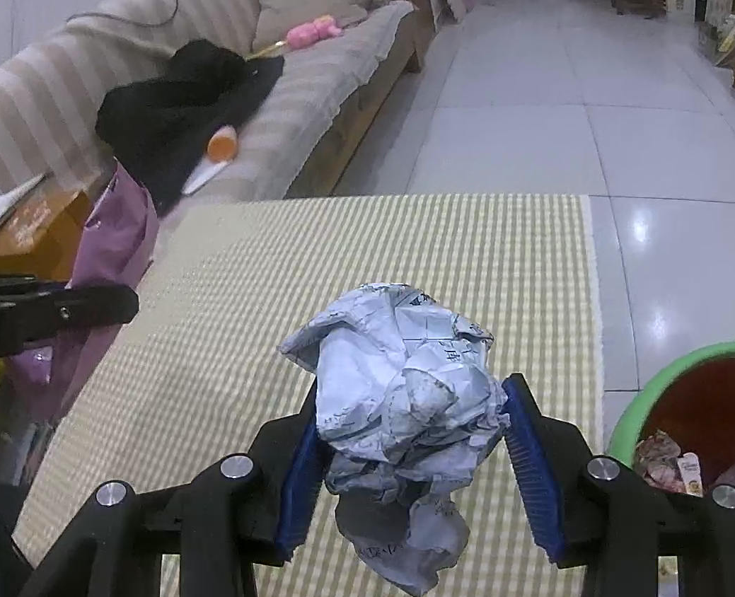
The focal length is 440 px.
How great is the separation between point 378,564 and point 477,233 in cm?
37.3

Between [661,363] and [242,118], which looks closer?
[661,363]

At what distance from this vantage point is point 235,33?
1387 millimetres

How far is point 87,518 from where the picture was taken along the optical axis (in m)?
0.063

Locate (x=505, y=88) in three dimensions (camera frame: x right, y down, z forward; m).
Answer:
(0.562, -0.883, 1.605)

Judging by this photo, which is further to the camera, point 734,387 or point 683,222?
point 683,222

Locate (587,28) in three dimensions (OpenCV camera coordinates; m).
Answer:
(1.278, -1.622, 1.991)

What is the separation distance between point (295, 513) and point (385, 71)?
61.66 inches

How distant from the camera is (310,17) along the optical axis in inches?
55.13

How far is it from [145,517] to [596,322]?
35.0 cm

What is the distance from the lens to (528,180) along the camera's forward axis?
3.840 feet

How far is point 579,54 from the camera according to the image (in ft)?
5.681

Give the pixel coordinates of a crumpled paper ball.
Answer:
[404, 411]

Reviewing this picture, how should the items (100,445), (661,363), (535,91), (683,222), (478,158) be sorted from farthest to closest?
(535,91), (478,158), (683,222), (661,363), (100,445)

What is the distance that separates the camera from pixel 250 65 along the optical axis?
1178mm

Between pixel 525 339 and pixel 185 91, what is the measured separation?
3.500ft

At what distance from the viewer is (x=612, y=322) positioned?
0.812 metres

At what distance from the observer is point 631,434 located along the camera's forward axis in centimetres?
22.9
